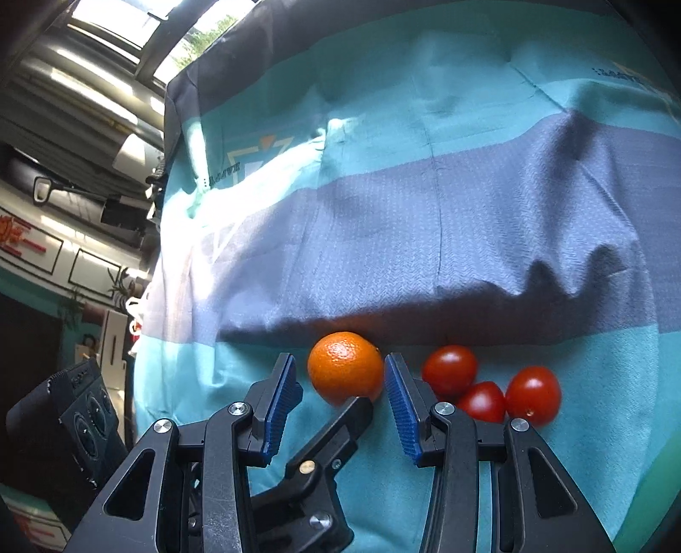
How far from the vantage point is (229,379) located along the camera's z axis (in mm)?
194

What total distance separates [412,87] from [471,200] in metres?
0.167

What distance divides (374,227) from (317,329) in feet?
0.264

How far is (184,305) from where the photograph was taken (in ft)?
1.035

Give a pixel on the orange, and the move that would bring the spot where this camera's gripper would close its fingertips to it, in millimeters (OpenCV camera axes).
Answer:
(344, 367), offset (2, 2, 0)

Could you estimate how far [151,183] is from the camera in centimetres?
47.2

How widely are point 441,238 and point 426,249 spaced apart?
1.2 cm

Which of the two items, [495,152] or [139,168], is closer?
[495,152]

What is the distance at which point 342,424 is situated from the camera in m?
0.107

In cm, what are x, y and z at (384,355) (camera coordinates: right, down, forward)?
(2.8, 3.9, 15.6)

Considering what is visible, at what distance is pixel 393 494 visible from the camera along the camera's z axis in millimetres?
121

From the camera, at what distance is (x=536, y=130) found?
11.6 cm

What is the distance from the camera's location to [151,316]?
0.390m

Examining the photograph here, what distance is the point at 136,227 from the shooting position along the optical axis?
0.980 m

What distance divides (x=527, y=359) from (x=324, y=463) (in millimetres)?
108

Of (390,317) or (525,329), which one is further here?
(390,317)

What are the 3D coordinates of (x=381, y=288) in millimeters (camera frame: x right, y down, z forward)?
(22, -2, 141)

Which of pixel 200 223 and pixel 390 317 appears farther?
pixel 200 223
